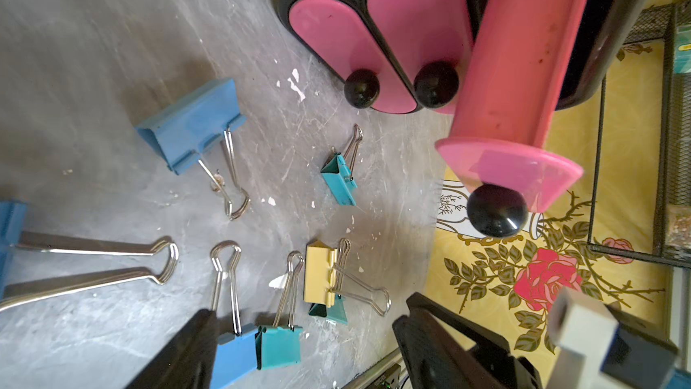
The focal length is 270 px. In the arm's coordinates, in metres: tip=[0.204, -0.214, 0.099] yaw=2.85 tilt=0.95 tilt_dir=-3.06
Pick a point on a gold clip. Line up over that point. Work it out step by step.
Gold clip: pixel (318, 276)
Spot straight below the gripper: (174, 251)
Offset right in the picture ~ 0.123 m
Offset up in the picture ~ -0.065 m
Picture right, in the arm's axes = (cos(yaw), sin(yaw)) = (cos(2.85), sin(2.85)) = (-0.958, 0.287)
Picture up, in the arm's axes = (-sin(yaw), cos(yaw)) = (-0.287, -0.958)
Move = offset right * picture right + offset up * picture up = 0.123 * (-0.958, 0.287) + (-0.065) * (-0.287, -0.958) = (-0.099, 0.098) m
Target = tip + move = (0.204, -0.214) + (-0.099, 0.098) = (0.105, -0.116) m
Distance to move = sqrt((-0.099)**2 + 0.098**2) = 0.139 m
Lined up already (within 0.02 m)? 0.139 >= 0.02, so no
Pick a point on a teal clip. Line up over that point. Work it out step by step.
Teal clip: pixel (333, 312)
Spot straight below the gripper: (174, 251)
Offset right in the picture ~ 0.145 m
Offset up in the picture ~ -0.110 m
Picture right, in the arm's axes = (cos(yaw), sin(yaw)) = (cos(2.85), sin(2.85)) = (-0.958, 0.287)
Picture up, in the arm's axes = (-sin(yaw), cos(yaw)) = (-0.287, -0.958)
Move = offset right * picture right + offset up * picture up = 0.145 * (-0.958, 0.287) + (-0.110) * (-0.287, -0.958) = (-0.107, 0.147) m
Target = tip + move = (0.204, -0.214) + (-0.107, 0.147) = (0.097, -0.067) m
Distance to move = sqrt((-0.107)**2 + 0.147**2) = 0.182 m
Lined up already (within 0.02 m)? 0.182 >= 0.02, so no
